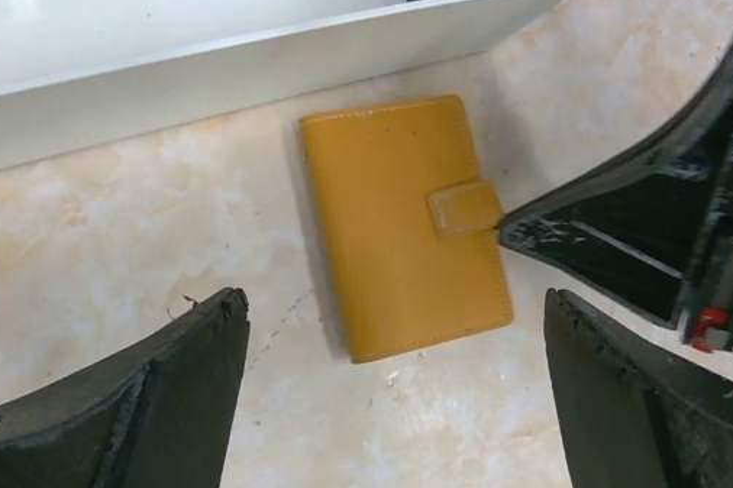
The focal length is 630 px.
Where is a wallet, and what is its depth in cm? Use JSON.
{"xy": [407, 203], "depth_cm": 26.2}
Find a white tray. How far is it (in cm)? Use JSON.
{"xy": [23, 18], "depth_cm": 23.5}
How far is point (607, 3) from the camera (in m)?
0.350
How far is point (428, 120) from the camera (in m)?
0.272
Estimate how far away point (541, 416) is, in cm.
30.0
